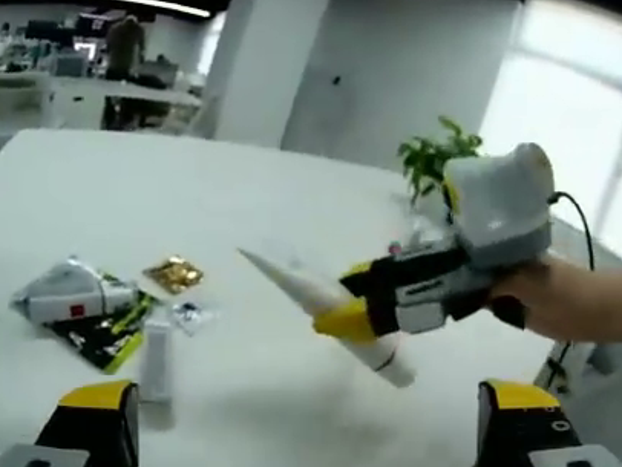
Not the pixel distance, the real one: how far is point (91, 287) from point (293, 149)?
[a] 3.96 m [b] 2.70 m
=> a
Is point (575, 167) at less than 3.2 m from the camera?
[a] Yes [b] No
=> a
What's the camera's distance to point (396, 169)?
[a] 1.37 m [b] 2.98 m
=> b
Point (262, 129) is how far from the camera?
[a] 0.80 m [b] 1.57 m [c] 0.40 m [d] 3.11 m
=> d
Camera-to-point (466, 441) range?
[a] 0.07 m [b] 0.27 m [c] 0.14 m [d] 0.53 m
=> b
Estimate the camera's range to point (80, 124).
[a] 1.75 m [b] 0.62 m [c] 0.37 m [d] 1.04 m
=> a
